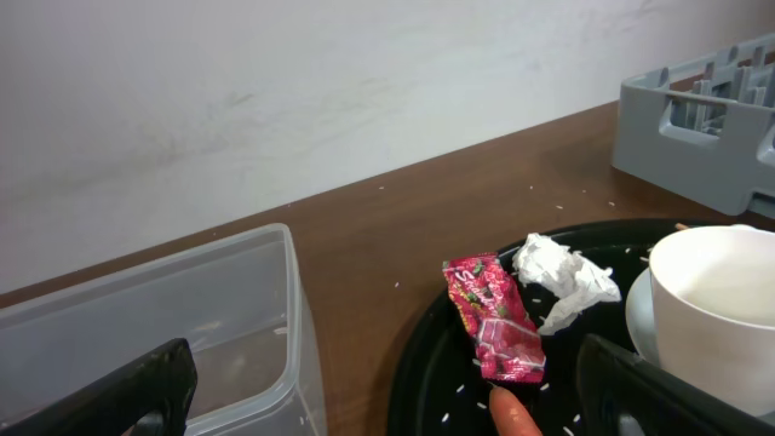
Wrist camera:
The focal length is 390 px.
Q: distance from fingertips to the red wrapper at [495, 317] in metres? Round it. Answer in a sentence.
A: The gap between the jaw tips and the red wrapper at [495, 317] is about 0.23 meters.
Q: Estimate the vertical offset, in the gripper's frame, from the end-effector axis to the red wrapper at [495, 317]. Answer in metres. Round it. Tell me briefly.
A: Shift 0.13 meters down.
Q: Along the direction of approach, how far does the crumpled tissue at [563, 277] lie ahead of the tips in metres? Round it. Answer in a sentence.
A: The remaining forward travel before the fingers are even with the crumpled tissue at [563, 277] is 0.19 meters.
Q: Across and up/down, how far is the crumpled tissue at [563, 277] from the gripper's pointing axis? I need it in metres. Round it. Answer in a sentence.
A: It's 0.14 meters right and 0.11 meters down in the gripper's frame.
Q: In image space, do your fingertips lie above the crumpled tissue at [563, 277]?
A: No.
